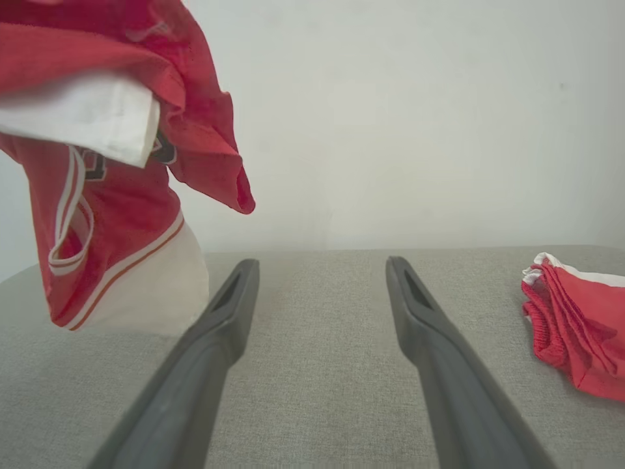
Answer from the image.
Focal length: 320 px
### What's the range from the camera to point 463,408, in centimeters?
5.9

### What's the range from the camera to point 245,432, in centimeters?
24.9

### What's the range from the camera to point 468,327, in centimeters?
31.0

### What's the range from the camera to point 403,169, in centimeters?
56.8

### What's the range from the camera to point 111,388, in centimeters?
30.6

